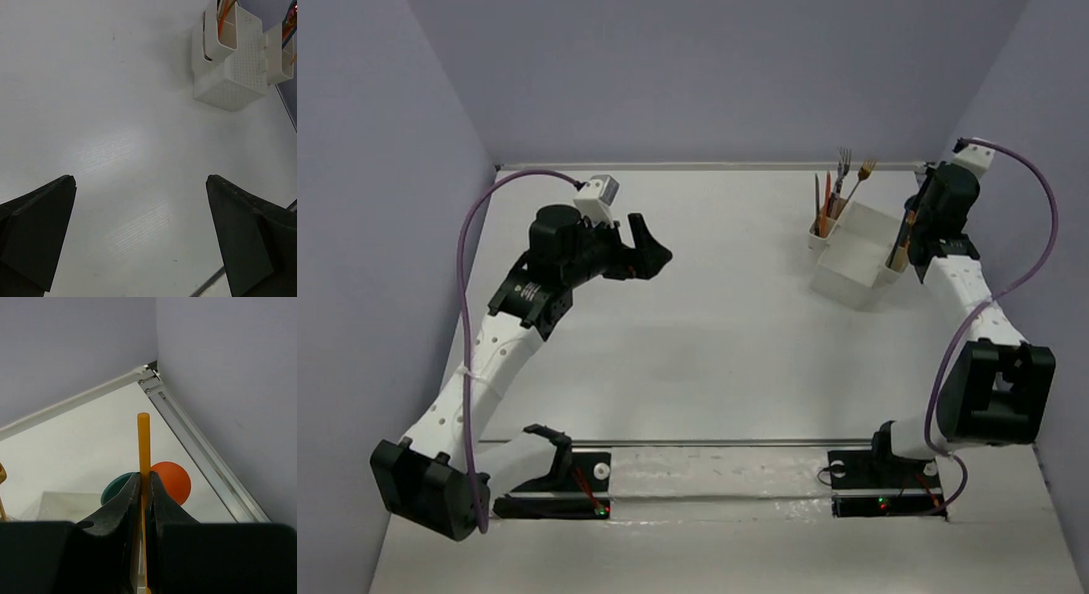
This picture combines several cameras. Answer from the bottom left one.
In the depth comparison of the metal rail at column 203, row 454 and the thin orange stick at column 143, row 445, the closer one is the thin orange stick.
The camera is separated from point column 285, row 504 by 35.1 centimeters.
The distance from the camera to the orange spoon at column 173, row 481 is 20.1 centimeters.
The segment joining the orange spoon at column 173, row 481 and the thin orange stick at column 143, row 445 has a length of 7.5 centimeters.
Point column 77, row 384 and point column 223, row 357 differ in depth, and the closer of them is point column 223, row 357.
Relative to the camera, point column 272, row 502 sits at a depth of 37.7 centimeters.
